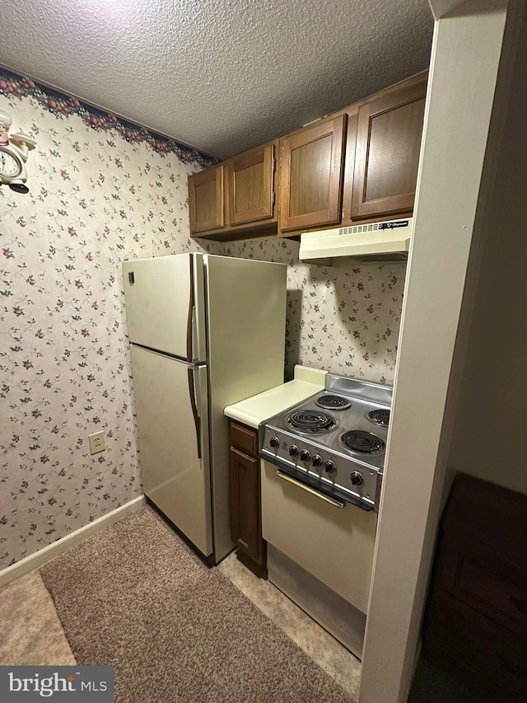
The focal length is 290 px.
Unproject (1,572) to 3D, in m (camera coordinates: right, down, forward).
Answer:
(-1.41, 1.19, 1.55)

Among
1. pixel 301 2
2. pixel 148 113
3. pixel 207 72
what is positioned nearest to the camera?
pixel 301 2

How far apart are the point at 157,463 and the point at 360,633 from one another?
1350mm

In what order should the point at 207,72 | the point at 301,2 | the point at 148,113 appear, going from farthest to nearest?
the point at 148,113, the point at 207,72, the point at 301,2

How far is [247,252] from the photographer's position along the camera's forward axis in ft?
7.40

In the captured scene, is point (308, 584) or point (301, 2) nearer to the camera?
point (301, 2)

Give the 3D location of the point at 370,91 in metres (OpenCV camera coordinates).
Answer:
(0.52, -1.27, 1.41)

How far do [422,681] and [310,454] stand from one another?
1.02 meters

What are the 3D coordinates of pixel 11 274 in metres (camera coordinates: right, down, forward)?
(-1.25, -0.38, 1.43)

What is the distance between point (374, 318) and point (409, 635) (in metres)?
1.34

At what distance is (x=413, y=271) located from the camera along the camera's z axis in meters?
0.74

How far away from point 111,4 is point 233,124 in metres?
0.78

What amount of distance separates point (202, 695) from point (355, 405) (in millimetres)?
1399

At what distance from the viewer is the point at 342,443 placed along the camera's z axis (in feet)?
3.93

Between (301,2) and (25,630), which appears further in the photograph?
(25,630)

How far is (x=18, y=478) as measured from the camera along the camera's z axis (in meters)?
1.56

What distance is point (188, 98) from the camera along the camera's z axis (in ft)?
4.82

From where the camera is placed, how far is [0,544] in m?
1.54

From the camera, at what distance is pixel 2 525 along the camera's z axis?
5.06 ft

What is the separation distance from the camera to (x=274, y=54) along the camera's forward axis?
1.19 meters

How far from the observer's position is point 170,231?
201 cm

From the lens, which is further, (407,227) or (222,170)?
(222,170)

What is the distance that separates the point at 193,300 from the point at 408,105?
1144 millimetres
